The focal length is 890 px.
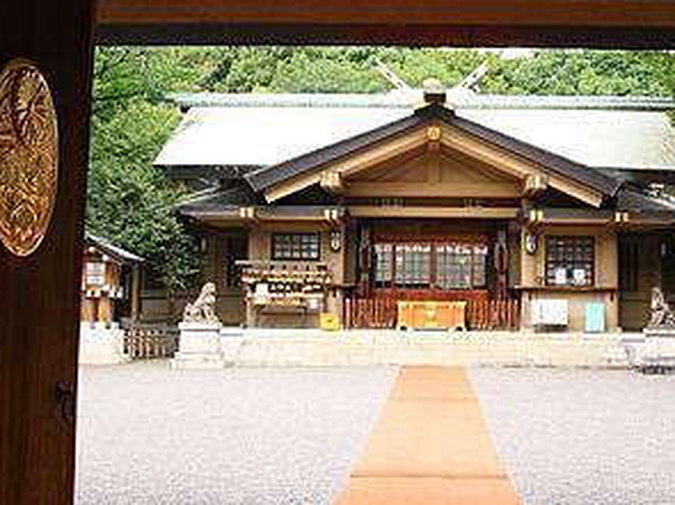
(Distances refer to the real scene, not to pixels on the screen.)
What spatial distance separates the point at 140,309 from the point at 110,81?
4.69 m

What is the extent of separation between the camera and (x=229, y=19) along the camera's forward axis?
12.7 feet

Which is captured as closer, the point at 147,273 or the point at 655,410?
the point at 655,410

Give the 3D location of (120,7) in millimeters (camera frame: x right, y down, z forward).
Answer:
(-926, -1050, 3837)

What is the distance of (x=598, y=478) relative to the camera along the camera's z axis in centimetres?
574

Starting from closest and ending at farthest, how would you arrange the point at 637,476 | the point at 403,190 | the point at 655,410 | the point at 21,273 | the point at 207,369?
the point at 21,273 < the point at 637,476 < the point at 655,410 < the point at 207,369 < the point at 403,190

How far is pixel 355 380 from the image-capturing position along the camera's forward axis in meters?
12.1

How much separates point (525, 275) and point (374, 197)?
3233 mm

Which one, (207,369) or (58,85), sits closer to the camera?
(58,85)

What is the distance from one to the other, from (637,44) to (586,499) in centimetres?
267

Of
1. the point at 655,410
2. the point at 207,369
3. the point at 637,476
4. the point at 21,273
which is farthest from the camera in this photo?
the point at 207,369

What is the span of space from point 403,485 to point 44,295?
3.32m

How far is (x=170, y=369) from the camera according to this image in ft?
47.4

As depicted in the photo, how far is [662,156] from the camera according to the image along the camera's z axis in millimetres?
19776

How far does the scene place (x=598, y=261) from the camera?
16.5 m

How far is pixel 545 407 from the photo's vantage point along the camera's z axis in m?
9.31

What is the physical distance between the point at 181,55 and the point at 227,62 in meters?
5.98

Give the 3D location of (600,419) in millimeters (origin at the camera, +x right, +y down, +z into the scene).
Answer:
(2561, 1620, 8562)

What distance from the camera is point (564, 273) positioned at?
16.4m

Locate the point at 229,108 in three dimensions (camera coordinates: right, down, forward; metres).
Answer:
(-2.72, -3.69, 22.79)

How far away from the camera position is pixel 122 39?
4.05m

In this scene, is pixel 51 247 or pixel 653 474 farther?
pixel 653 474

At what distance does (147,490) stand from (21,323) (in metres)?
3.46
